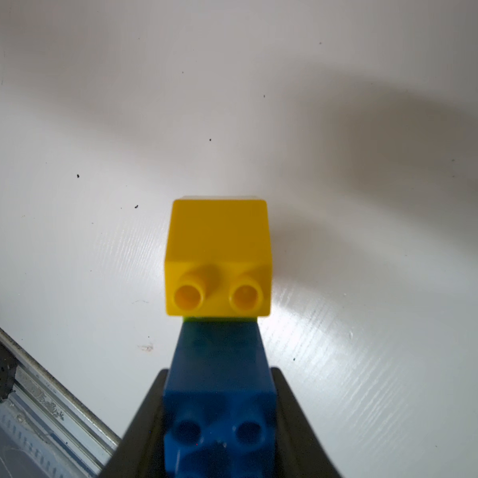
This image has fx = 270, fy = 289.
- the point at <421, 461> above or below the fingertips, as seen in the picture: Below.
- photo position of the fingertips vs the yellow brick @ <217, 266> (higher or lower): Lower.
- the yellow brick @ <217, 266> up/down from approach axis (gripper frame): Up: 0.042 m.
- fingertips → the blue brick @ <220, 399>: 0.026 m.
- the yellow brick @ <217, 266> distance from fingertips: 0.043 m.
